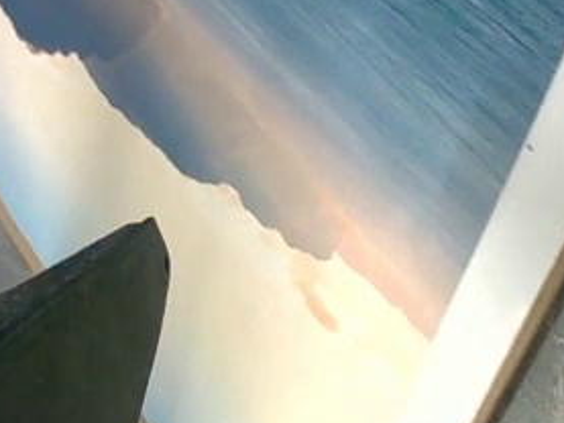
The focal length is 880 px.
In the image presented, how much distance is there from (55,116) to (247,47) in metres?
0.13

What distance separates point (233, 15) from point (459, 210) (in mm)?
88

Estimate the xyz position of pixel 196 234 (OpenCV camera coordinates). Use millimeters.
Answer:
(-25, 7, 279)

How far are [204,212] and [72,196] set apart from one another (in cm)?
9.6

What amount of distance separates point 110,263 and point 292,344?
12.7 cm

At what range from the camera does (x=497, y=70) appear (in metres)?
0.17

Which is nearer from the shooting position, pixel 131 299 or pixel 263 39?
pixel 131 299

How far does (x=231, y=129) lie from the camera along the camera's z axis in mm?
250

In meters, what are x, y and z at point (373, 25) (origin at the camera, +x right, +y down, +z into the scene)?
(0.021, -0.041, 0.192)

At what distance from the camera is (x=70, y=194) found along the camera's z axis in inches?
13.82

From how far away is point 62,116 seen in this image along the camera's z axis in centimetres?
34.0

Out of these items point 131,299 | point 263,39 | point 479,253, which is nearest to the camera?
point 131,299

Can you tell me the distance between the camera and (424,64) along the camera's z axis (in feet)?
0.60

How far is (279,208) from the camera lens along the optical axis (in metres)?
0.24

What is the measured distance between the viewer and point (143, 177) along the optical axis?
0.979 ft

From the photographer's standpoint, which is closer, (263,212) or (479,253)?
(479,253)

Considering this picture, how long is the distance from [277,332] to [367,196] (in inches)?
2.47

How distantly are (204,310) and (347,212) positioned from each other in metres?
0.09

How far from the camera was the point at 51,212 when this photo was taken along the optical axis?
1.214ft

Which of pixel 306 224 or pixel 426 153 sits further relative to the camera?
pixel 306 224

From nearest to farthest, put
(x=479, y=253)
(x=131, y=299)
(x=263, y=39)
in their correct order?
(x=131, y=299) → (x=479, y=253) → (x=263, y=39)

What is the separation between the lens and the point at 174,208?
286mm

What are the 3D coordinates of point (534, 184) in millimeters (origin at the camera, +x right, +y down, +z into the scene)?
(49, -5, 166)
